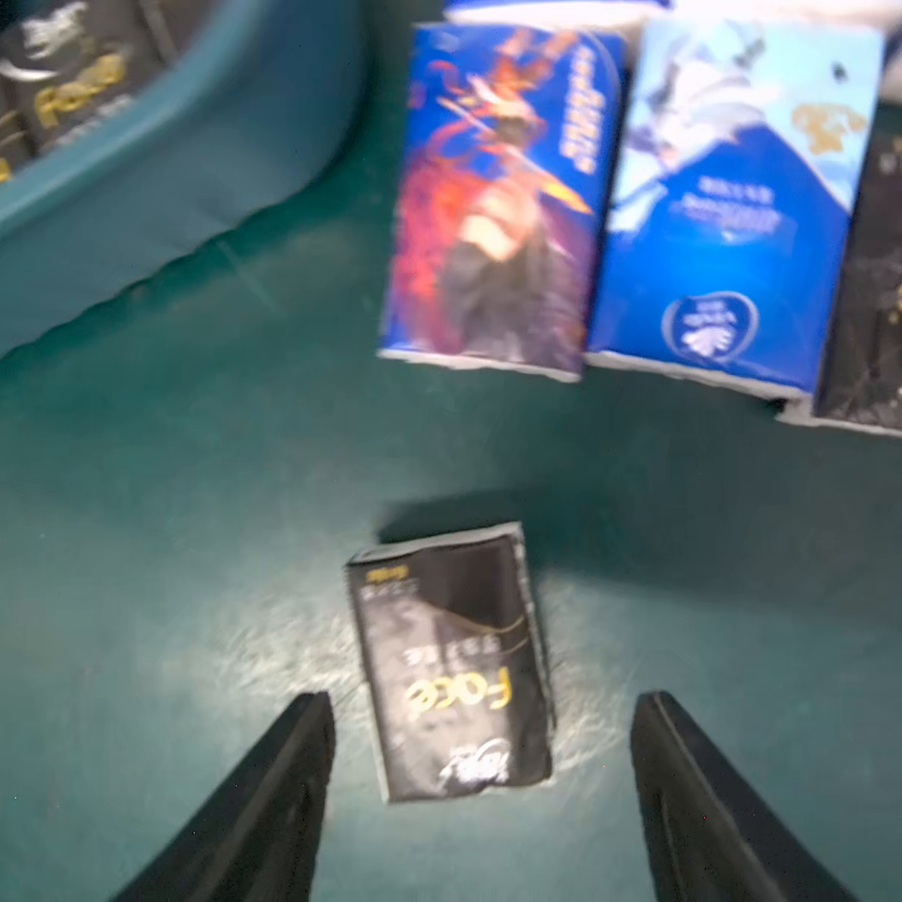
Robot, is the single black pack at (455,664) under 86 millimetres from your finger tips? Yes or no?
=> Yes
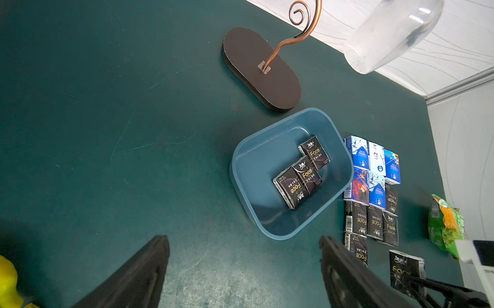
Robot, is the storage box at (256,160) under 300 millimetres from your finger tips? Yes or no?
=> Yes
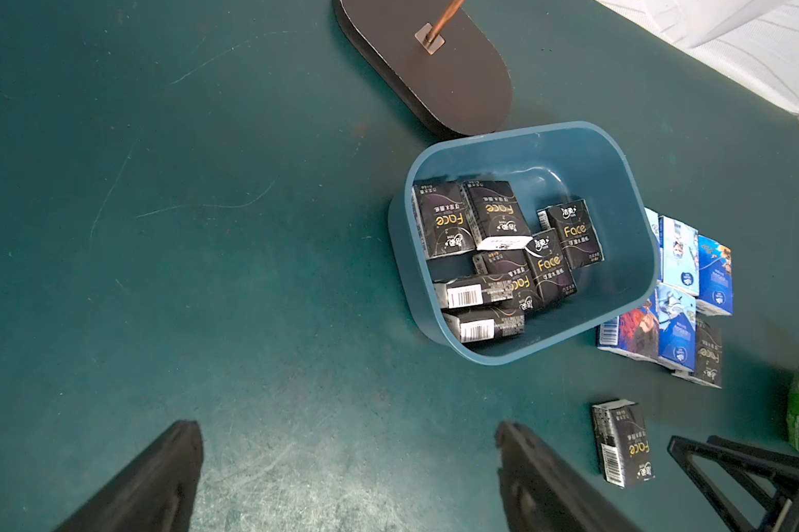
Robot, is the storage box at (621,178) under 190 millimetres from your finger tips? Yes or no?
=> No
